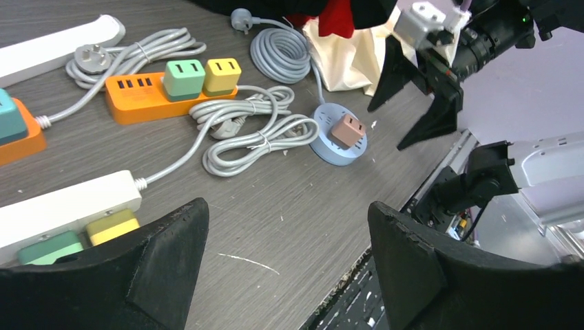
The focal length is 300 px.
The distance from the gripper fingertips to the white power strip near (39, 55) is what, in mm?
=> 353 mm
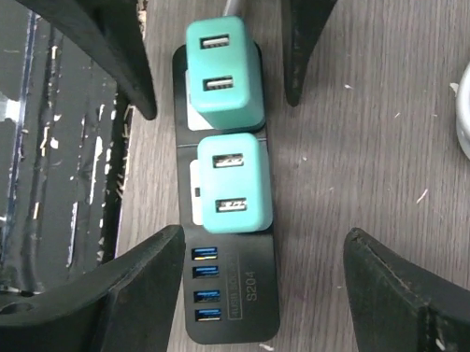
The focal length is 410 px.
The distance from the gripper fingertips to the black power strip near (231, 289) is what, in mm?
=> 66 mm
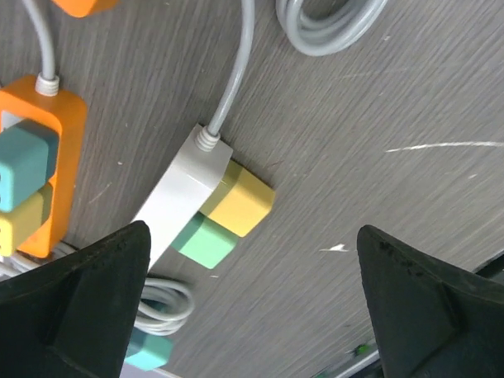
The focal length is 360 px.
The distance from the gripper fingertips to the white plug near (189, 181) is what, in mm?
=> 81 mm
